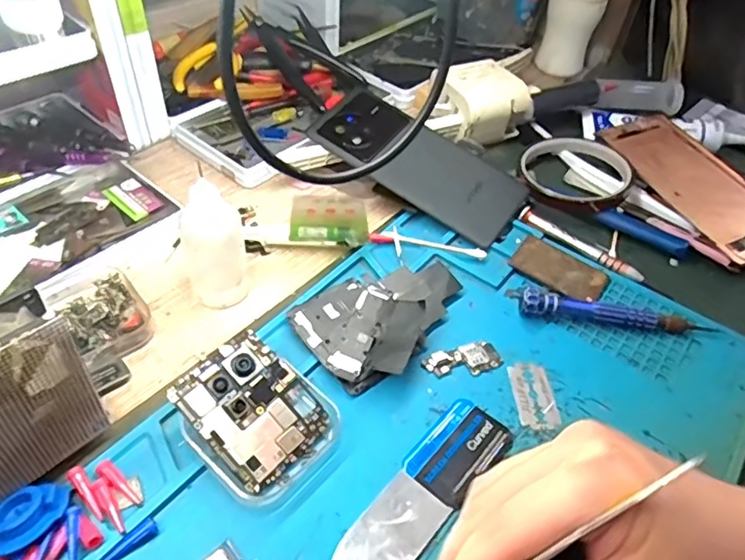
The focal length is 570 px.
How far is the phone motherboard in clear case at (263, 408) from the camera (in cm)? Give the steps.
Edge pixels: (198, 362), (309, 473)
Real span ≈ 7.7 cm
Span in the image = sqrt((309 - 198)^2 + (473 - 362)^2) = 157 px
Distance from the camera = focal length * real span / span in the image = 570 * 7.7 / 157 = 28.0 cm
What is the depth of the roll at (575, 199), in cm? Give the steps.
Edge pixels: (519, 158), (628, 193)
Real span ≈ 9.0 cm
Span in the image = sqrt((628 - 519)^2 + (193 - 158)^2) = 114 px
Distance from the camera = focal length * real span / span in the image = 570 * 9.0 / 114 = 45.0 cm
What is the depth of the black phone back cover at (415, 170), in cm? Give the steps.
Edge pixels: (331, 109), (510, 221)
Real span ≈ 15.8 cm
Span in the image = sqrt((510 - 331)^2 + (221 - 109)^2) = 211 px
Distance from the camera = focal length * real span / span in the image = 570 * 15.8 / 211 = 42.7 cm
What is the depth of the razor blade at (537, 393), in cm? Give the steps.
Edge pixels: (525, 363), (543, 431)
Real span ≈ 3.9 cm
Span in the image = sqrt((543 - 525)^2 + (431 - 363)^2) = 70 px
Distance from the camera = focal length * real span / span in the image = 570 * 3.9 / 70 = 31.8 cm
